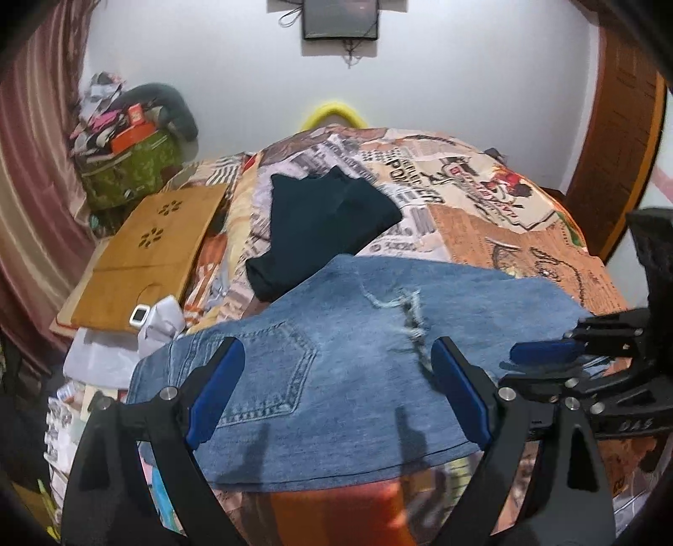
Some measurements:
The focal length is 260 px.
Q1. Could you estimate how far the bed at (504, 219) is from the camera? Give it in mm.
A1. 486 mm

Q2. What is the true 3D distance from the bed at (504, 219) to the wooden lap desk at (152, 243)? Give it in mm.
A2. 830 mm

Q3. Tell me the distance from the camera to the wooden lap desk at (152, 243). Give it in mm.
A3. 510 mm

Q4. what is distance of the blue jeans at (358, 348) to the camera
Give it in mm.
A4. 217 mm

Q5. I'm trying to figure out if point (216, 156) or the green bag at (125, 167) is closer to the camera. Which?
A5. the green bag at (125, 167)

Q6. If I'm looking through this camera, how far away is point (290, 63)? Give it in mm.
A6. 1073 mm

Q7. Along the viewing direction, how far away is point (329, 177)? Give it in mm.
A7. 564 mm

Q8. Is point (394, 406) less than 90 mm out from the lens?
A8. no

